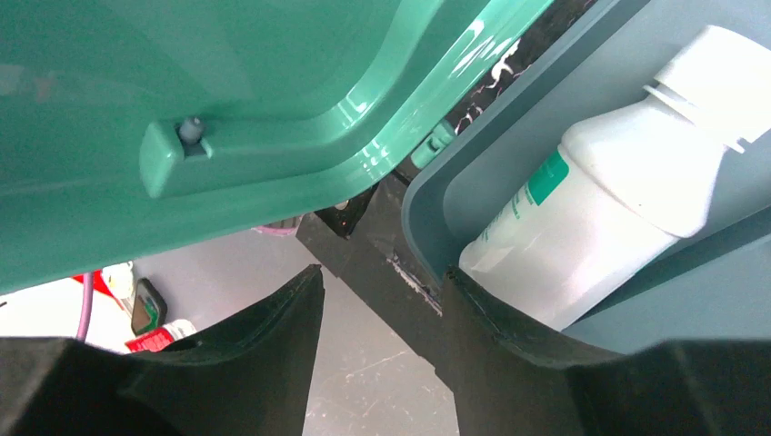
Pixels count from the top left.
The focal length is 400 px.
Prompt: Left or right of the claw is the lid at column 316, row 84?
Response: left

Prompt: What distance along the pointing axis separates the jaws from the lid at column 316, row 84 in cm?
Response: 2.9

